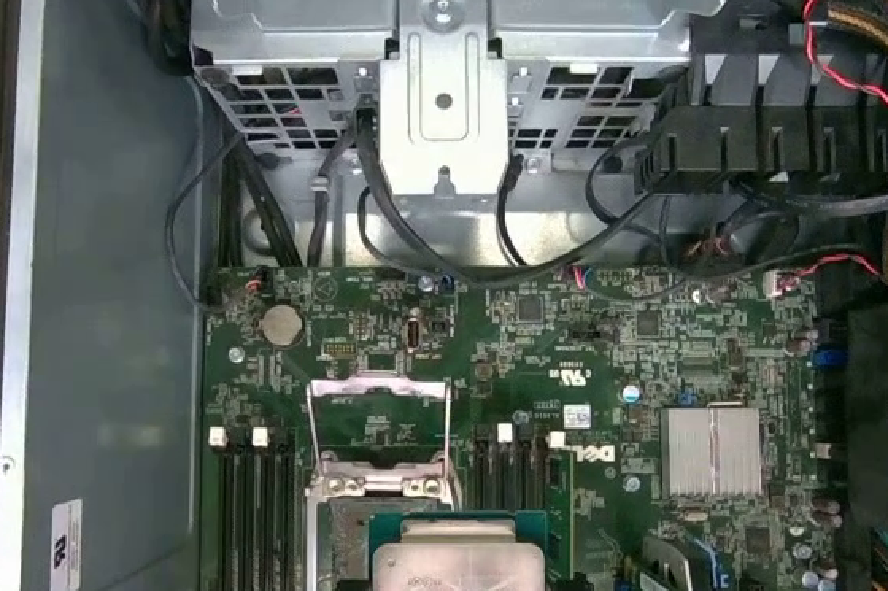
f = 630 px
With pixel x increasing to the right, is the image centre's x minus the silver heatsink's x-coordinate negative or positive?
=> negative
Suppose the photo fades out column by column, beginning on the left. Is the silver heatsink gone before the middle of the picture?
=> no
